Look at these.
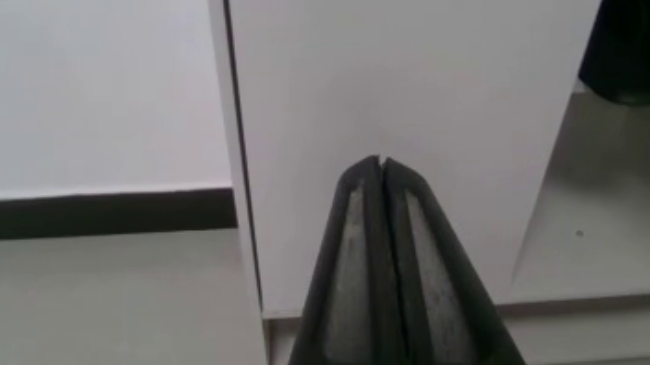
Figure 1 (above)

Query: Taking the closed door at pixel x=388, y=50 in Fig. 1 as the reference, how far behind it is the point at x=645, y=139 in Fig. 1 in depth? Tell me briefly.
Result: by 39.7 cm
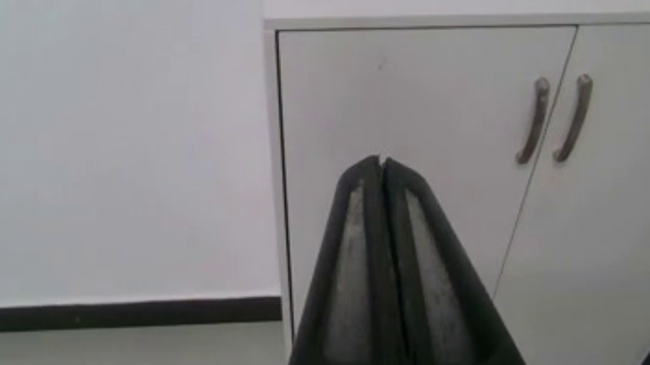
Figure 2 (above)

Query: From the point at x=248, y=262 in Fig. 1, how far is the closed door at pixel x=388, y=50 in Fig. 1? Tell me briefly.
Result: Straight line: 22.4 cm.
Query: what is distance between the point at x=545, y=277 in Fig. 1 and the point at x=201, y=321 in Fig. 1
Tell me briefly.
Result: Best guess: 42.9 cm.
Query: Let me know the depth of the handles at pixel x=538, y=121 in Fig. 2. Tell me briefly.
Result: Estimated at 55.8 cm.
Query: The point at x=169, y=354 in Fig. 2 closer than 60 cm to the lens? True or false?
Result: False
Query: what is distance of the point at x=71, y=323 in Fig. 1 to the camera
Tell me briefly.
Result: Estimated at 77.8 cm.
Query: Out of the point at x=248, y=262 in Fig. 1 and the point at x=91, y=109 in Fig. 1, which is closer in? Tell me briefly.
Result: The point at x=248, y=262 in Fig. 1, it seems.
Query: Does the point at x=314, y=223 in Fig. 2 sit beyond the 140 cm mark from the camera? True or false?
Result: False
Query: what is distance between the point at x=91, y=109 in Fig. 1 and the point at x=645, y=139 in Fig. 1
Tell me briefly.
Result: I'd say 72.5 cm.
